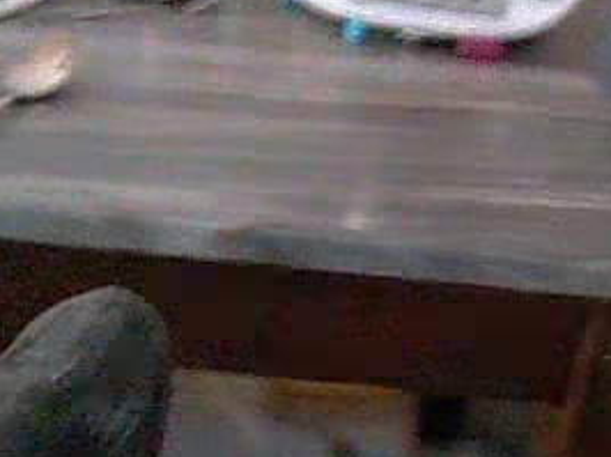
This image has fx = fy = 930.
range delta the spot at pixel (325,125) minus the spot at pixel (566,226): 11.3 centimeters
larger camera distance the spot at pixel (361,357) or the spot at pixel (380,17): The spot at pixel (380,17)
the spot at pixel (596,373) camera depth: 42.4 centimeters
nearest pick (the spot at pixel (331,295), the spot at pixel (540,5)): The spot at pixel (331,295)
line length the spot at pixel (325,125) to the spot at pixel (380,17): 23.4 centimeters
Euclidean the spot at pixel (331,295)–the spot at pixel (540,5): 42.0 centimeters
